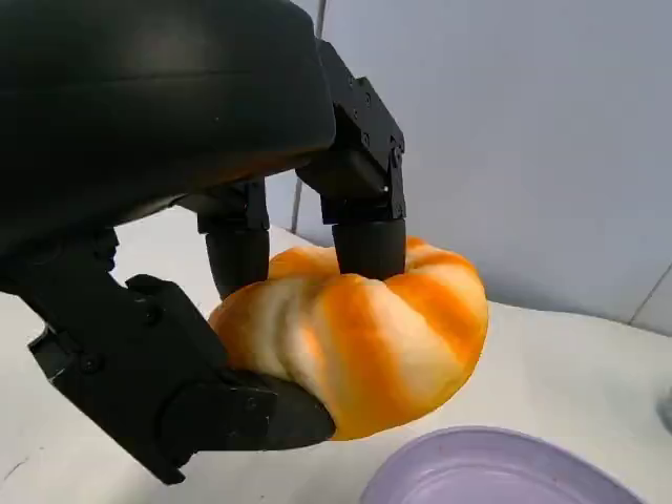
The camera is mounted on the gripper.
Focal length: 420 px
Out of pixel 392,445 and pixel 574,169, which one is the farther away?
=> Pixel 574,169.
Out of pixel 553,382 and pixel 589,326, which one is the farther away?
=> Pixel 589,326.
Out of pixel 6,348 and pixel 402,106, which one is the farther away?
=> Pixel 402,106.
distance from camera to pixel 579,60? Measure in mm.
=> Roughly 351 mm.
Estimate the real-world distance between pixel 553,382 and pixel 589,326. Measure in mm.
=> Roughly 129 mm.
